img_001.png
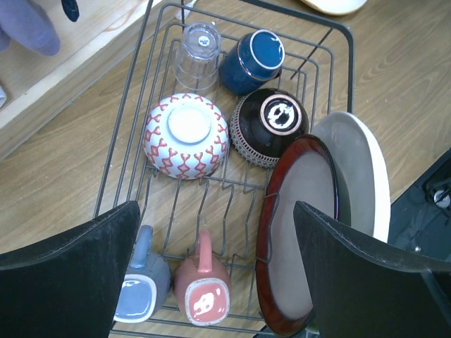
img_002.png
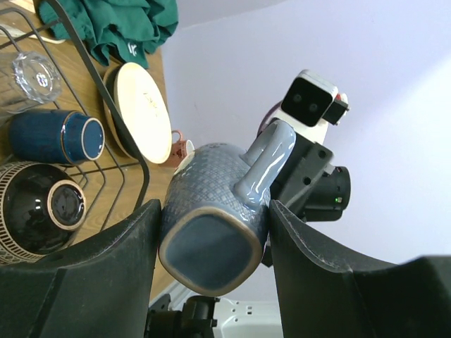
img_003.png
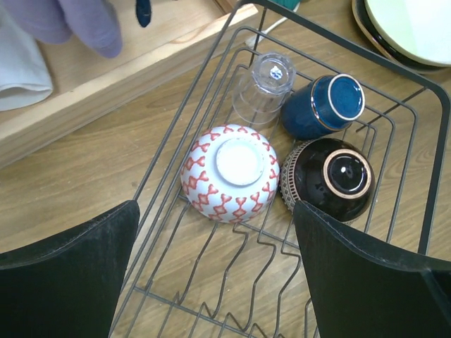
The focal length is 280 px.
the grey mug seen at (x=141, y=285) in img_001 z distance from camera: 25 centimetres.
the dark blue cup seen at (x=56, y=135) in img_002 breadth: 6 centimetres.
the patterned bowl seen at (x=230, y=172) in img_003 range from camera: 27 centimetres.
